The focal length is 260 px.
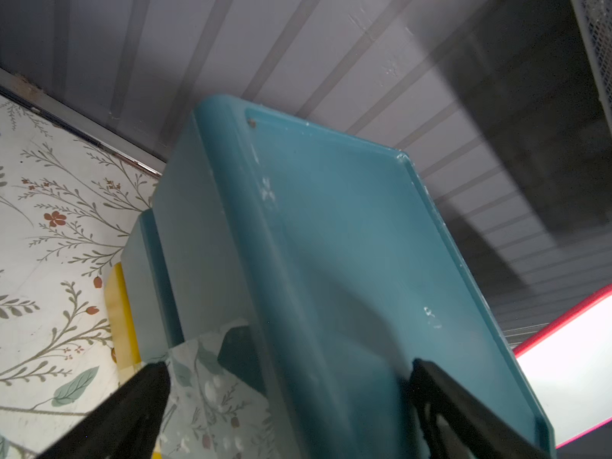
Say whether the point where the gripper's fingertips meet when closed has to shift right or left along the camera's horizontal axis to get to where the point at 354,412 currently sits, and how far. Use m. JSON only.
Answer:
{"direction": "right", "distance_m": 0.021}

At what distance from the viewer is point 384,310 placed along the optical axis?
10.6 centimetres

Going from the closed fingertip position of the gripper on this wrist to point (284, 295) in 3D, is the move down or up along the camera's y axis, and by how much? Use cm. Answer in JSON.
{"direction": "up", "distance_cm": 3.2}

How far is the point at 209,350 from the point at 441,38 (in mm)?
288

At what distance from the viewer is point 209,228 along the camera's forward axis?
0.094 meters

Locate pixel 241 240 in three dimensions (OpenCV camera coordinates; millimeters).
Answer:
(-21, 3, 80)

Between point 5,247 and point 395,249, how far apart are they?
289 millimetres

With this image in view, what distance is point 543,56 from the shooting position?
24.5 centimetres

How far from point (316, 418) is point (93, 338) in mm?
230

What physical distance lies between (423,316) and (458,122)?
24.5cm

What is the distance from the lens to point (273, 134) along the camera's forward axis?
0.106 meters

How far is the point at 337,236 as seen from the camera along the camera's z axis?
10.7cm

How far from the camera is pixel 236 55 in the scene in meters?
0.241

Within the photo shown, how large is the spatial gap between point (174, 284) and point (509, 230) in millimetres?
479

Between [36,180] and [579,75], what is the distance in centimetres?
50.8

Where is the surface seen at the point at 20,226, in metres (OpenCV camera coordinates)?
(-0.240, -0.002, 0.196)

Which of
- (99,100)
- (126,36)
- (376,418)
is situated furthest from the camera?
(99,100)

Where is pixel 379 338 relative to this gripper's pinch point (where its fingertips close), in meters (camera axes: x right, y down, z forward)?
(0.033, -0.013, 0.000)

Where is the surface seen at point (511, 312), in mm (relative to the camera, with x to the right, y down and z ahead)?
(474, 181, 636)

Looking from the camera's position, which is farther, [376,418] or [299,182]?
[299,182]

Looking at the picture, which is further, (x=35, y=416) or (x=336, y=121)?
(x=336, y=121)

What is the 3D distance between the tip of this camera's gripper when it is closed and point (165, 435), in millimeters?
112

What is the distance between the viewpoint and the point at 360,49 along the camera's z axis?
240 mm

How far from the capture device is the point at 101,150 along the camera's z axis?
26.7 cm

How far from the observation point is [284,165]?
102 mm

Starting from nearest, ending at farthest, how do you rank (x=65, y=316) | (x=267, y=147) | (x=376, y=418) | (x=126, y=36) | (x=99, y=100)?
(x=376, y=418), (x=267, y=147), (x=65, y=316), (x=126, y=36), (x=99, y=100)
